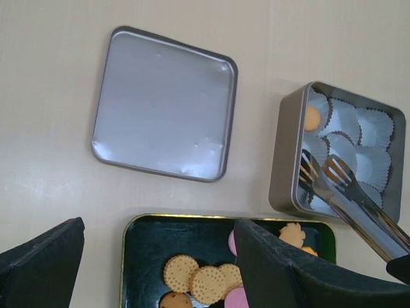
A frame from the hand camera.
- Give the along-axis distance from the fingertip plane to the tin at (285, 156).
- 0.225 meters.
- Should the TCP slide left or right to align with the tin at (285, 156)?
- Right.
